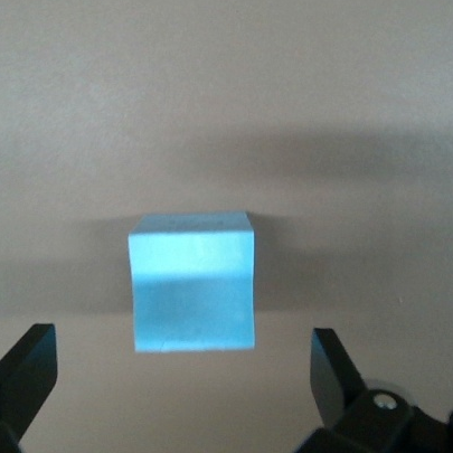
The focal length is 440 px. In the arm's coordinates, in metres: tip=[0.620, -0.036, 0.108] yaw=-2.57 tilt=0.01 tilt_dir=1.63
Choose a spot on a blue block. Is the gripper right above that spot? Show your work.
Blue block: pixel (191, 260)
Going straight down, the gripper lands at: (190, 312)
Error right in the picture ≈ 0.001 m
Error up in the picture ≈ 0.026 m
Picture right, in the arm's axes = (cos(yaw), sin(yaw)) = (cos(-2.57), sin(-2.57)) = (-0.841, -0.541)
Picture up, in the arm's axes = (-sin(yaw), cos(yaw)) = (0.541, -0.841)
Move = error right * picture right + error up * picture up = 0.001 * (-0.841, -0.541) + 0.026 * (0.541, -0.841) = (0.013, -0.022) m
New position = tip + move = (0.620, -0.036) + (0.013, -0.022) = (0.633, -0.058) m
Distance to move = sqrt(0.013^2 + (-0.022)^2) = 0.026 m
Lined up (within 0.02 m)? 0.026 >= 0.02, so no
